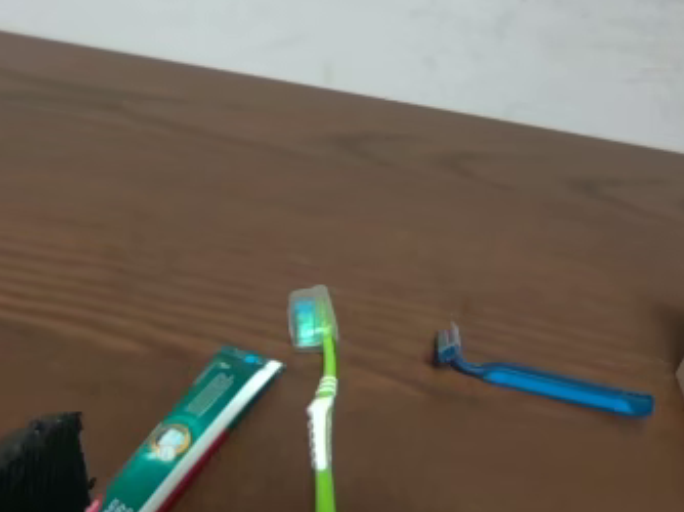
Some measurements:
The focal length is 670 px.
How far is it from the fingertips to the blue razor? around 26.0 centimetres
How far is the toothpaste tube in front of your fingers, counting only the gripper's forward direction? around 11.2 centimetres
Where do I need to move, side to side and up and down, to be pointing at the toothpaste tube? left by 8.3 centimetres / down by 12.3 centimetres
Do I correct left or right to get aligned with the green toothbrush? left
What distance along the pointing axis separates the jaws from the green toothbrush? around 20.0 centimetres
